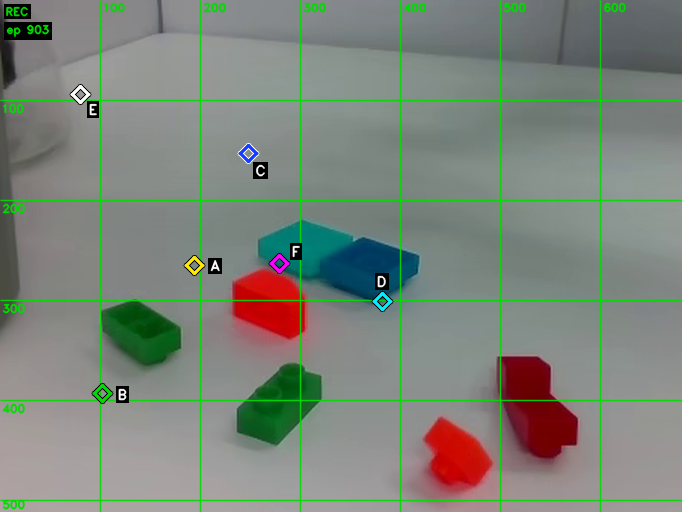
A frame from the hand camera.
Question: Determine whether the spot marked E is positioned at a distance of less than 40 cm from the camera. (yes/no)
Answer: No

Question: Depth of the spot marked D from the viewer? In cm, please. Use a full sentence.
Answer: Seen from the camera, the spot marked D lies at a depth of 39 cm.

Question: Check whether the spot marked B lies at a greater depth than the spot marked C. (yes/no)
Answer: No

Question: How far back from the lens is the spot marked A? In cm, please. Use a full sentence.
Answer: Along the camera's viewing axis, the spot marked A is 42 cm out.

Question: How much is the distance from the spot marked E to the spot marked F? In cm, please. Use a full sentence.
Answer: The segment joining the spot marked E and the spot marked F has a length of 35 cm.

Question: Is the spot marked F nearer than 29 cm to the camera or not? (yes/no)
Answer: No

